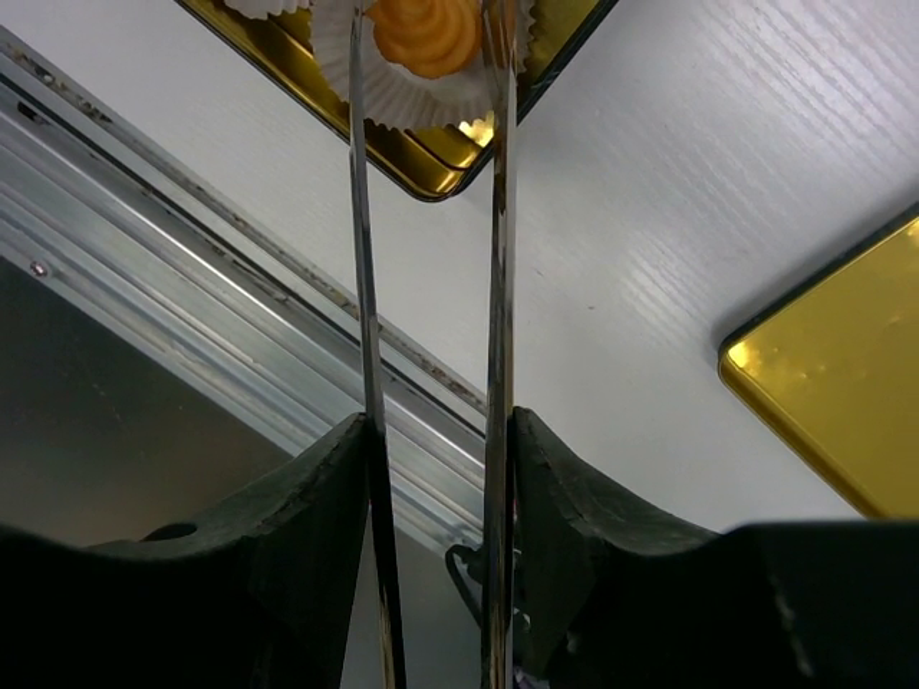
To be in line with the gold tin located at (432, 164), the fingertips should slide 6 millimetres left.
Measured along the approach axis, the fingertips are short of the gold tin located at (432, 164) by 117 millimetres.
